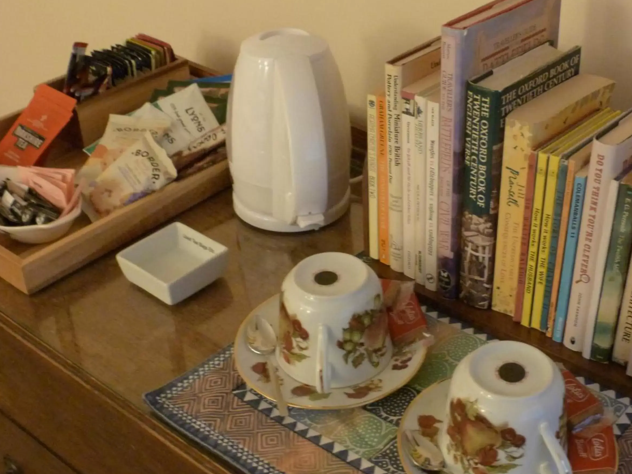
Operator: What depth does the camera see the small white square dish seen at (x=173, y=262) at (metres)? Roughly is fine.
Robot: 1.02
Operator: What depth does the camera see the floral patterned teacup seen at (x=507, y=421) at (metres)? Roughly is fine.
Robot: 0.77
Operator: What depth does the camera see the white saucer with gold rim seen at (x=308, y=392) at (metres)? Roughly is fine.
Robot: 0.87
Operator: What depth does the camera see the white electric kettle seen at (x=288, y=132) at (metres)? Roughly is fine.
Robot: 1.00
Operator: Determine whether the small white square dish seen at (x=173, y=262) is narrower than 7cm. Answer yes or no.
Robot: no
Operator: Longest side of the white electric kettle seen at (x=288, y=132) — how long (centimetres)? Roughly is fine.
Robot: 17
